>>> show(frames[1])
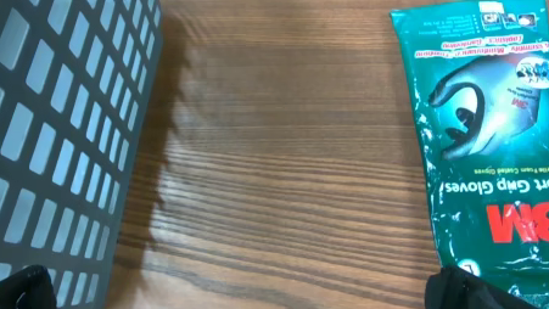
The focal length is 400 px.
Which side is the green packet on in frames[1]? right
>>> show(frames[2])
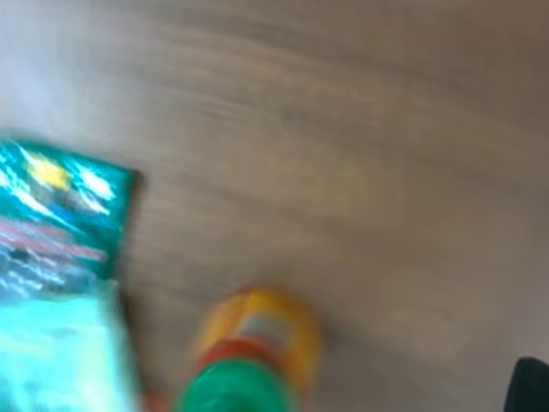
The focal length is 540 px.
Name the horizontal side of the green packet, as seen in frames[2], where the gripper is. right
